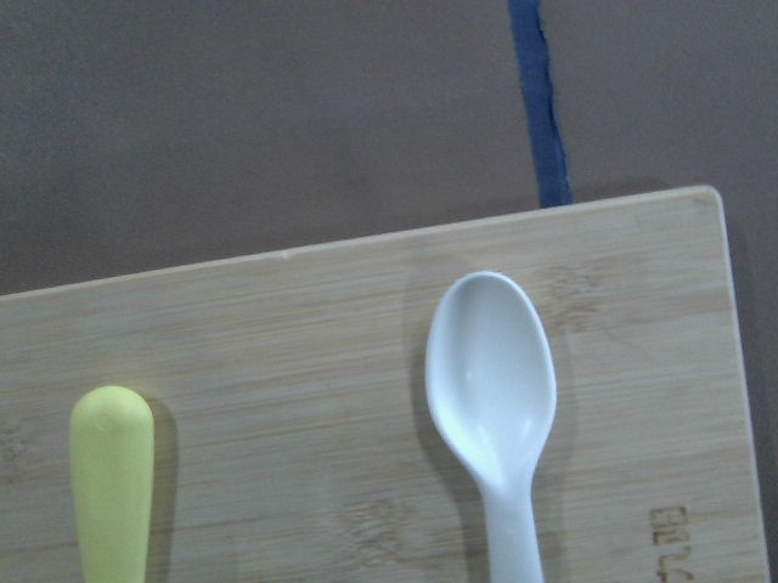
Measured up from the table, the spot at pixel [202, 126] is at 0.0 centimetres.
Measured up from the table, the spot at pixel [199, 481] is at 1.7 centimetres.
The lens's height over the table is 17.2 centimetres.
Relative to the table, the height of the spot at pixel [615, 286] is 1.6 centimetres.
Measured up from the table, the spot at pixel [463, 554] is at 1.7 centimetres.
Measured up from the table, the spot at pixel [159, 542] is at 1.7 centimetres.
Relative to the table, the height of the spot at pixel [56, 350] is 1.7 centimetres.
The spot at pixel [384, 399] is 1.7 centimetres above the table.
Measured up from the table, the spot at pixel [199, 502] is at 1.7 centimetres.
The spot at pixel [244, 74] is 0.0 centimetres above the table.
